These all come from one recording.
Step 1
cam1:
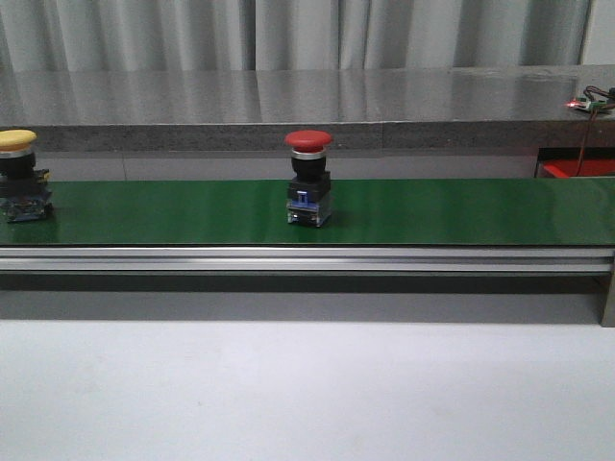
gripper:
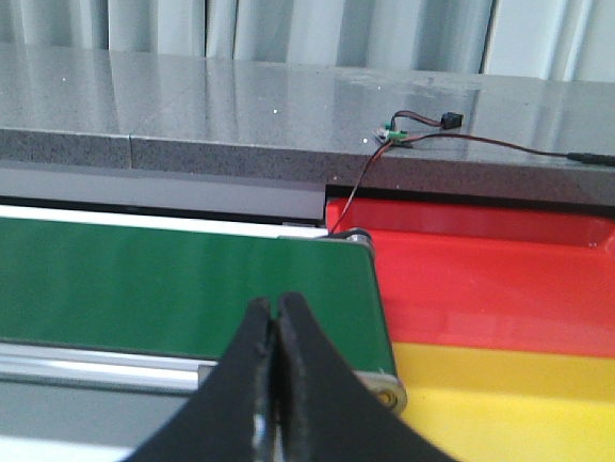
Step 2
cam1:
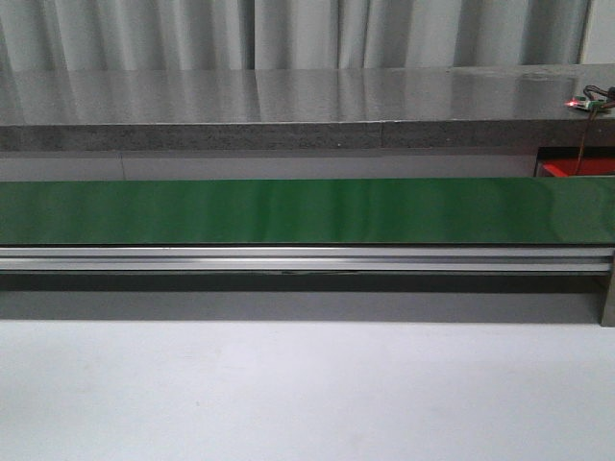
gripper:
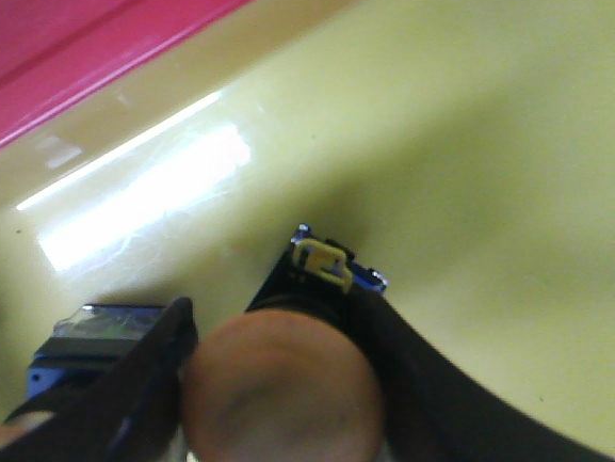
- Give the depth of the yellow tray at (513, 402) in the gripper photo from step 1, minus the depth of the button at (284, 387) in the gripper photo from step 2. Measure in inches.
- 11.3 in
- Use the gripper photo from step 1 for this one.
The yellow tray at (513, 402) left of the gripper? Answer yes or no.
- No
